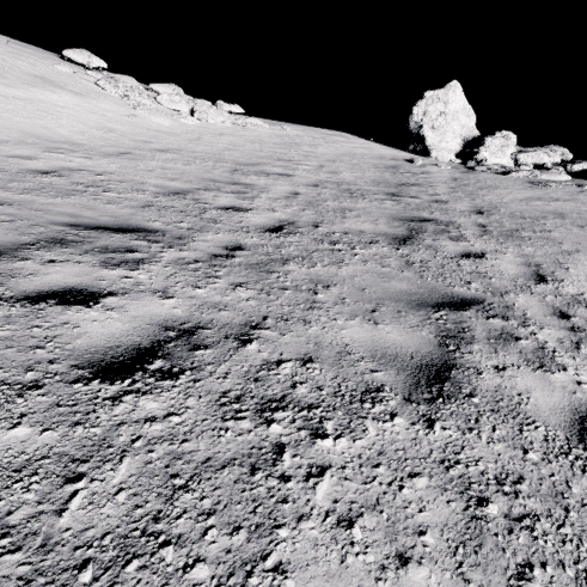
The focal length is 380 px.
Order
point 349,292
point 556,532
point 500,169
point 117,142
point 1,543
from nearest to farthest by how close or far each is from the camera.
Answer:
point 1,543 → point 556,532 → point 349,292 → point 117,142 → point 500,169

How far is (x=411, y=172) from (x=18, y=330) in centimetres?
1322

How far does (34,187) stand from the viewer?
583cm

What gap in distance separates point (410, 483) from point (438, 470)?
0.74ft

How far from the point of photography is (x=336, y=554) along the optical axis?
1.52 metres

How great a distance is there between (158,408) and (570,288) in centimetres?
591

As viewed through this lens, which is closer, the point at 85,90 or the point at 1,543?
the point at 1,543

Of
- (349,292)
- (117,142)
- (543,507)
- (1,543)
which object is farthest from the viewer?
(117,142)

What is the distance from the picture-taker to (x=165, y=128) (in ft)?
43.9

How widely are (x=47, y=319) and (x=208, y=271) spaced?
170cm

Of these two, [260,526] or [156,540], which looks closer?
[156,540]

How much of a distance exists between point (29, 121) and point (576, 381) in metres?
11.9

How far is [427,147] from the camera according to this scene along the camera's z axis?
16354 mm

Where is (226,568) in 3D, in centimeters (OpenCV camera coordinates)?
(-26, 106, 140)

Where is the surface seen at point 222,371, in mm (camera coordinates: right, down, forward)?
(-478, 537, 2575)

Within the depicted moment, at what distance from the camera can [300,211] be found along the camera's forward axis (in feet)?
24.9

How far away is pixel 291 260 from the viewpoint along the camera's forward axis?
5038 mm

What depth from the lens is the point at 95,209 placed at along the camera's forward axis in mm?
5378

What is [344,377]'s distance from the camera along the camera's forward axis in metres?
2.73

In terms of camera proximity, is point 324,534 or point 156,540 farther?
point 324,534

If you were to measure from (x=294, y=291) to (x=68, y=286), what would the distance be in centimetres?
208

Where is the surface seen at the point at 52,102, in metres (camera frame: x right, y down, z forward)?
(-6.94, -5.45, 11.46)

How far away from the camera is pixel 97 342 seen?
262 cm
